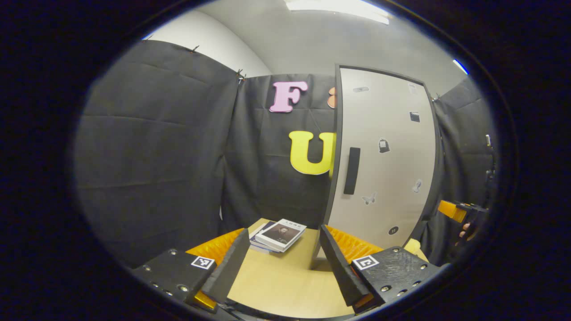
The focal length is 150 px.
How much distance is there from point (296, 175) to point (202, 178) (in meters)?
0.812

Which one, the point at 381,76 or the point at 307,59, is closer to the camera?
the point at 381,76

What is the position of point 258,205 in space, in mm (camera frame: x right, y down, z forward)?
(-230, 448, 1237)

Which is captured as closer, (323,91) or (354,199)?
(354,199)

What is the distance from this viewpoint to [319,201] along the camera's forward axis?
1109 millimetres

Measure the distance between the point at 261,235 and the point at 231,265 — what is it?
31.61 inches

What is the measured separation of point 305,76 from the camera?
1.254 meters

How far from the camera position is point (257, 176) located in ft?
4.076

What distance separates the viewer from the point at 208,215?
108.6cm

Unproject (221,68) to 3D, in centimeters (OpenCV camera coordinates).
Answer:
(-70.9, -119.4, 115.3)

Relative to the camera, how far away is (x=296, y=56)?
2.399m

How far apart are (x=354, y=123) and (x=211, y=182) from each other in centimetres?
120.2

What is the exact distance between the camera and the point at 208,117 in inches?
44.02

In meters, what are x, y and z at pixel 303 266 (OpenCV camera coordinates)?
(0.111, 0.687, 0.610)

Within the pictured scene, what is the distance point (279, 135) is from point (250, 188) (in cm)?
60.4

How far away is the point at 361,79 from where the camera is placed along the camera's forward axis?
0.437 meters

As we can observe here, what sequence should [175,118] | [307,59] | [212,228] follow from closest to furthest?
[175,118], [212,228], [307,59]

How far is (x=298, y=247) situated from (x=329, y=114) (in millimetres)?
1242

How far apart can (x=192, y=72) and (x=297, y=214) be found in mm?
1780

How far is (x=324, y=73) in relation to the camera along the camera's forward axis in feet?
3.964

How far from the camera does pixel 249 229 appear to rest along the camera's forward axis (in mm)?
1013

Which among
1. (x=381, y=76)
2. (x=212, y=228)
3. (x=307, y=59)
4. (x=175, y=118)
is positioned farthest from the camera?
(x=307, y=59)

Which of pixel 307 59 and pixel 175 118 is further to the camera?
pixel 307 59
